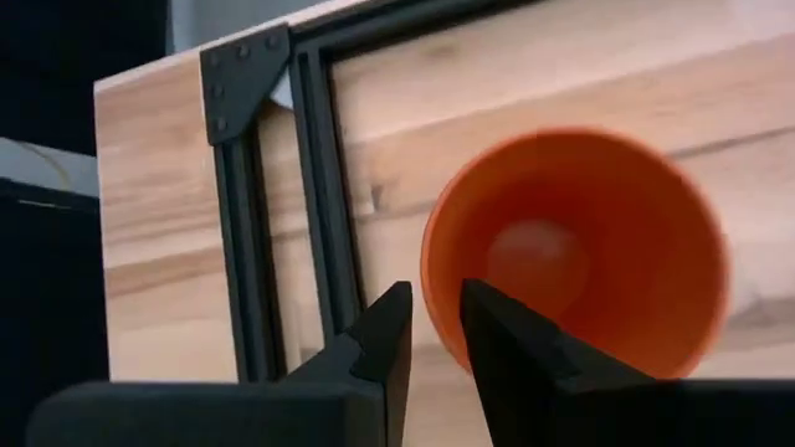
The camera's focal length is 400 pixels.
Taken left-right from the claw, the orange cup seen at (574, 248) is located 71 mm to the right.
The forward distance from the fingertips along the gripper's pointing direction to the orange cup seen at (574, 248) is 77 mm.
